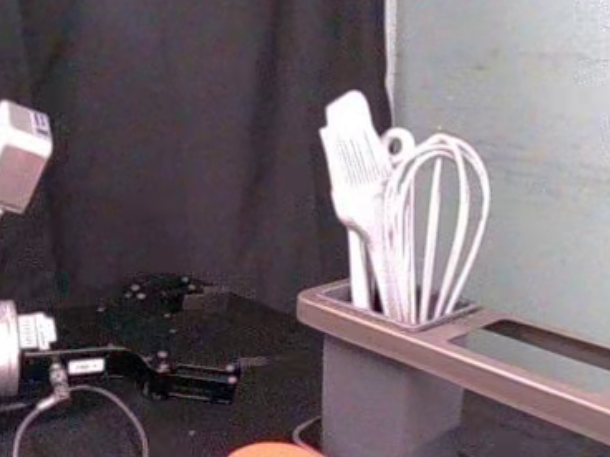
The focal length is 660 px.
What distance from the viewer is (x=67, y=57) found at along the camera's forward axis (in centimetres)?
77.0

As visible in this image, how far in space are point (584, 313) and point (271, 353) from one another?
0.42 metres

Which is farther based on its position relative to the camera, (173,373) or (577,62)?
(577,62)

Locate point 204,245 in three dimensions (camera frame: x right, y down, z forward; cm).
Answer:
(-14.2, 2.5, 91.2)

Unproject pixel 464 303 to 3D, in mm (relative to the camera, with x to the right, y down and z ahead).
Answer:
(75, 36, 321)

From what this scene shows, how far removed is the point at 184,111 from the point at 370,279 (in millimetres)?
585

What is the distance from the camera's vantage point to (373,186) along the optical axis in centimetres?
31.4

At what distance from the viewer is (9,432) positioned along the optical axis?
0.47m

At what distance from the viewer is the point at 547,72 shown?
82.2 cm

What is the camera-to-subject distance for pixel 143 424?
490mm

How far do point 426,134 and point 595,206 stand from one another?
0.25 meters

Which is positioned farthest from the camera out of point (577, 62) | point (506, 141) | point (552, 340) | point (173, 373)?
point (506, 141)

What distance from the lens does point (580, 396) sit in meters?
0.24

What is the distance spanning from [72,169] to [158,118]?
5.13 inches

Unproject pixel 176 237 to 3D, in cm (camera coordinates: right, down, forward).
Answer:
(-17.9, 1.3, 89.3)

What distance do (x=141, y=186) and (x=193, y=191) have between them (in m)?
0.07

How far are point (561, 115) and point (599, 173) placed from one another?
8.2 cm

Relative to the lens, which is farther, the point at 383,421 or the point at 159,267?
the point at 159,267

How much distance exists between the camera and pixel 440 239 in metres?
0.98

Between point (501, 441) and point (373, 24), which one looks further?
point (373, 24)

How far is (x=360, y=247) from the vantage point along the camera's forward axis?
336 mm

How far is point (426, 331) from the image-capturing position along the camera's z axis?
11.49 inches

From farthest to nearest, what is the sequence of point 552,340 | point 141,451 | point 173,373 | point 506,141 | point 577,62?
point 506,141 → point 577,62 → point 141,451 → point 173,373 → point 552,340
